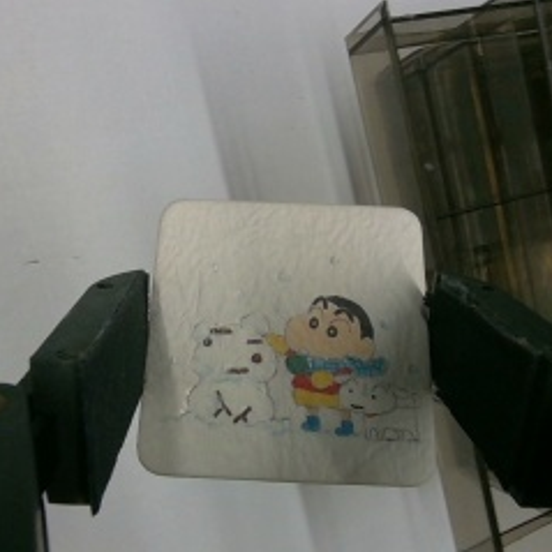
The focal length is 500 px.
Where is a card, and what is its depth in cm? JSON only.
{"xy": [287, 393], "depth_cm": 9.5}
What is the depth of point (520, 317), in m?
0.079
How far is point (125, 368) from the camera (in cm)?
8.4
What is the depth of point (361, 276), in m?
0.100
